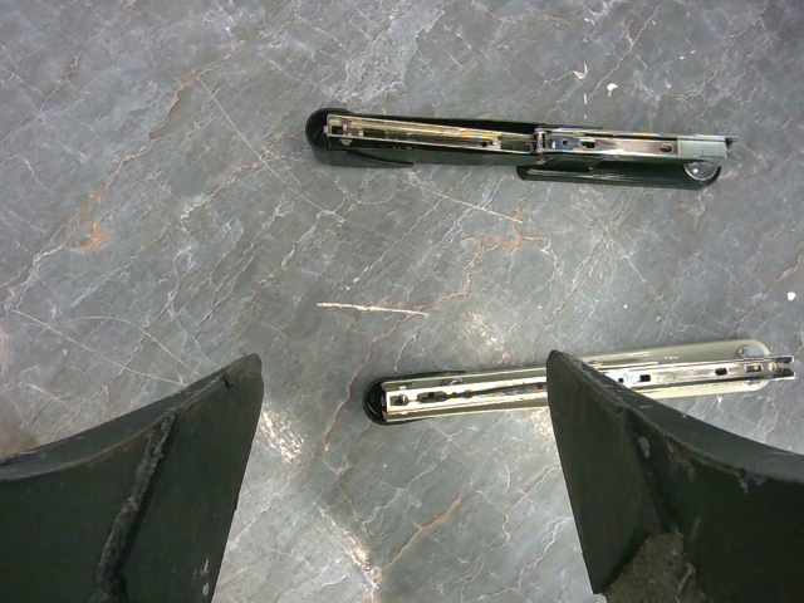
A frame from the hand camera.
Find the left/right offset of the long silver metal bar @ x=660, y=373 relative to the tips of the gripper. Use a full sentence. To be in line with the long silver metal bar @ x=660, y=373, the fingertips should slide 16.2 centimetres to the right.
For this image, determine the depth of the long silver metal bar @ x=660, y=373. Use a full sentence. Along the camera's viewing axis, the long silver metal bar @ x=660, y=373 is 31.1 centimetres out.
